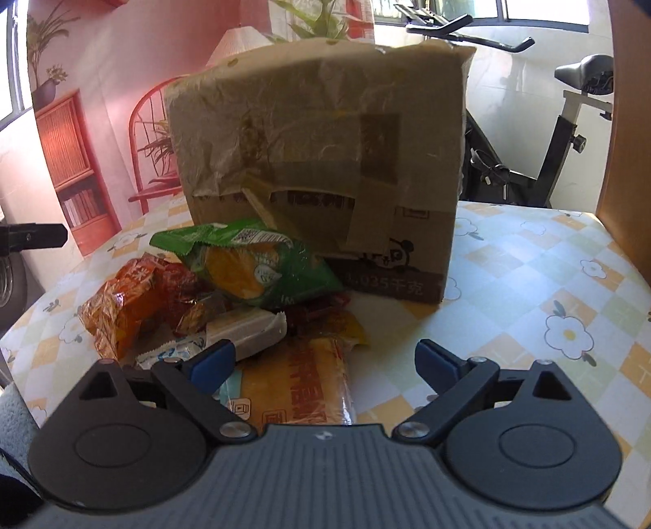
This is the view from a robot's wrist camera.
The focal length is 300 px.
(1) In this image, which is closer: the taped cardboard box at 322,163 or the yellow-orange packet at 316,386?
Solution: The yellow-orange packet is in front.
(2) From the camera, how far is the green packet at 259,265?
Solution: Maybe 19.8 cm.
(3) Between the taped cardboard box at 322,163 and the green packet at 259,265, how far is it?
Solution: They're about 9.6 cm apart.
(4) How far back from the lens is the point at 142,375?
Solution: About 7.5 cm from the camera.
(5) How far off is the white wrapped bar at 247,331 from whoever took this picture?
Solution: It's roughly 20.7 cm from the lens.
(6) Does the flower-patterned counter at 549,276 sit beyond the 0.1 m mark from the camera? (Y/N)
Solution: Y
